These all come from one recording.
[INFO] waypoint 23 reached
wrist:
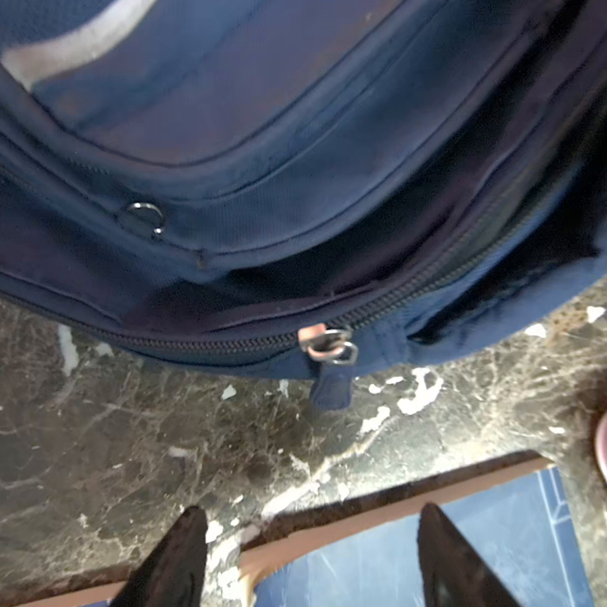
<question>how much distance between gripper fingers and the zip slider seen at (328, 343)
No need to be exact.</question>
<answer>45 mm</answer>
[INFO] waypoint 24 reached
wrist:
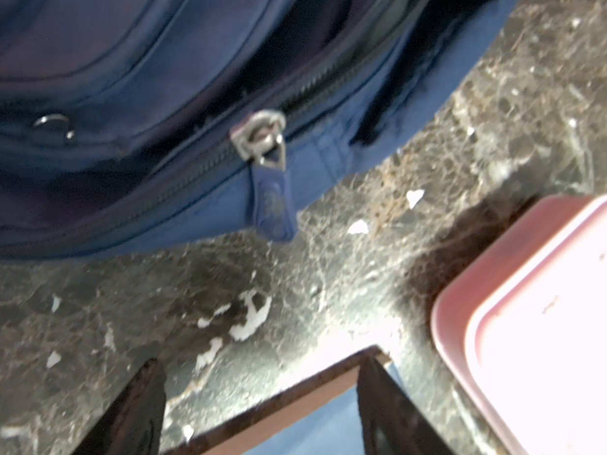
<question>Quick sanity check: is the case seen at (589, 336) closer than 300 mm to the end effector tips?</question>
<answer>yes</answer>
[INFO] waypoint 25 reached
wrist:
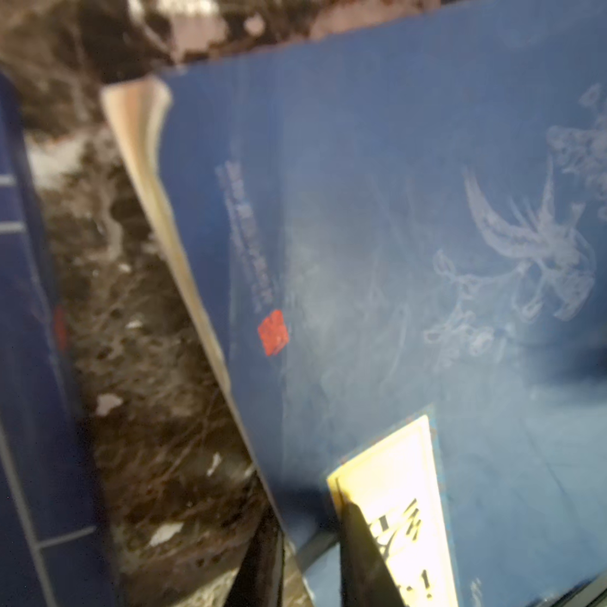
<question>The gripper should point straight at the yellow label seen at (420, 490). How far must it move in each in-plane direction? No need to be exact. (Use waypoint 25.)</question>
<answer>right: 31 mm, then up: 2 mm</answer>
